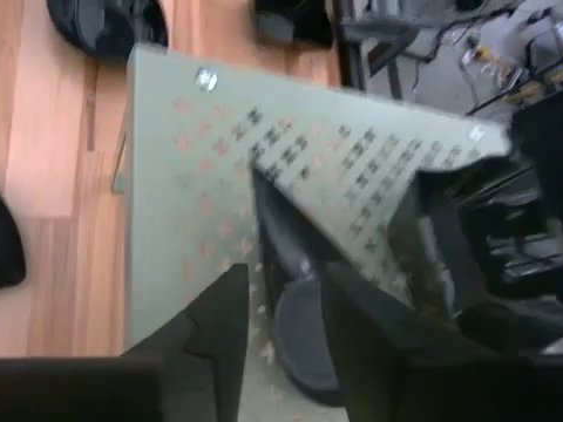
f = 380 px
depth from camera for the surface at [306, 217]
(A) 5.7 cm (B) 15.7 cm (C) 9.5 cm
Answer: (B)
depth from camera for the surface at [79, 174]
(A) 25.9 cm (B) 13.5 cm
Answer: (A)
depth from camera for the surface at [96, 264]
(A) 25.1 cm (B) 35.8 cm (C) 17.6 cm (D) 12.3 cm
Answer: (A)
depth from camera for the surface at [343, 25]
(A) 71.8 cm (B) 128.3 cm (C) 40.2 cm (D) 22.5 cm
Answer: (C)
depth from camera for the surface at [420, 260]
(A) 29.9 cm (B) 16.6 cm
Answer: (B)
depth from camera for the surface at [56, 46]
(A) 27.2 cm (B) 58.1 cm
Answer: (A)
